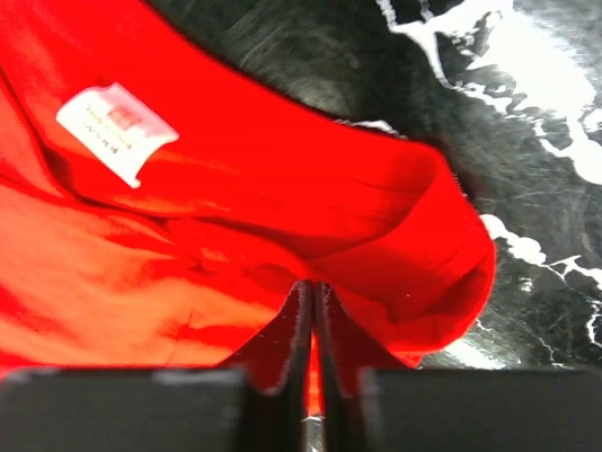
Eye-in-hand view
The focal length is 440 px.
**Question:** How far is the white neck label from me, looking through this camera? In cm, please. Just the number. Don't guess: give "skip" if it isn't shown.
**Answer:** 12.9

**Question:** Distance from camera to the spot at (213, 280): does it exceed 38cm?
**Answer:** No.

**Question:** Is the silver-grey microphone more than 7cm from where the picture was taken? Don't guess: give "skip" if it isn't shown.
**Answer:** skip

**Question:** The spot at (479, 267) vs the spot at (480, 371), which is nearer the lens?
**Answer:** spot at (480, 371)

